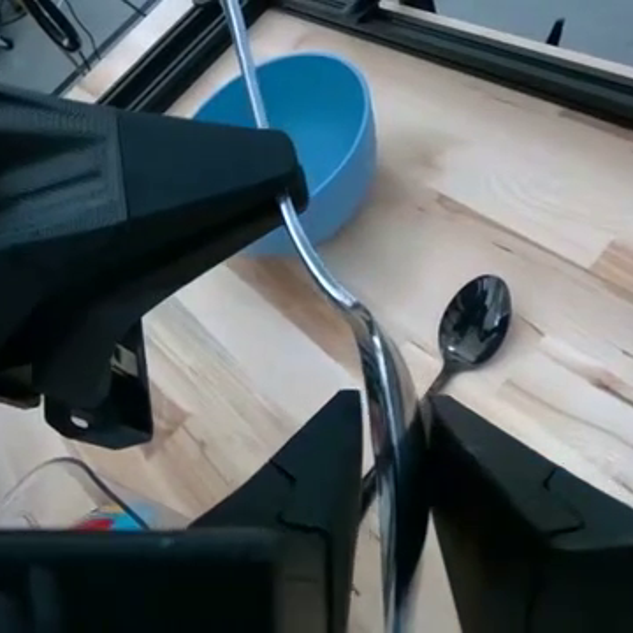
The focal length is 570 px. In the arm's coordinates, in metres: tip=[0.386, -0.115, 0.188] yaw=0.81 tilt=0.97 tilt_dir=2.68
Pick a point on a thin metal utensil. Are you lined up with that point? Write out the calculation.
Thin metal utensil: at (401, 431)
Going straight down, the gripper lands at: (529, 565)
Gap right in the image ≈ 0.004 m
Gap up in the image ≈ -0.006 m, ignoring height (the point only appears above the landing spot because of the viewpoint)
Image right, in the arm's axes = (cos(yaw), sin(yaw)) = (cos(0.81), sin(0.81)) = (0.689, 0.724)
Image up, in the arm's axes = (-sin(yaw), cos(yaw)) = (-0.724, 0.689)
Move = gap right × image right + gap up × image up = 0.004 × (0.689, 0.724) + (-0.006) × (-0.724, 0.689) = (0.007, -0.001) m
Target = tip + move = (0.386, -0.115) + (0.007, -0.001) = (0.393, -0.116) m
Distance to move = √(0.007² + (-0.001)²) = 0.007 m
Lined up (within 0.02 m)? 0.007 < 0.02, so yes
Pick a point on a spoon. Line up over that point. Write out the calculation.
Spoon: at (479, 310)
Going straight down, the gripper lands at: (529, 565)
Gap right in the image ≈ -0.004 m
Gap up in the image ≈ 0.127 m
Image right, in the arm's axes = (cos(yaw), sin(yaw)) = (cos(0.81), sin(0.81)) = (0.689, 0.724)
Image up, in the arm's axes = (-sin(yaw), cos(yaw)) = (-0.724, 0.689)
Move = gap right × image right + gap up × image up = -0.004 × (0.689, 0.724) + 0.127 × (-0.724, 0.689) = (-0.095, 0.085) m
Target = tip + move = (0.386, -0.115) + (-0.095, 0.085) = (0.291, -0.030) m
Distance to move = √((-0.095)² + 0.085²) = 0.127 m
Lined up already (within 0.02 m)? 0.127 ≥ 0.02, so no
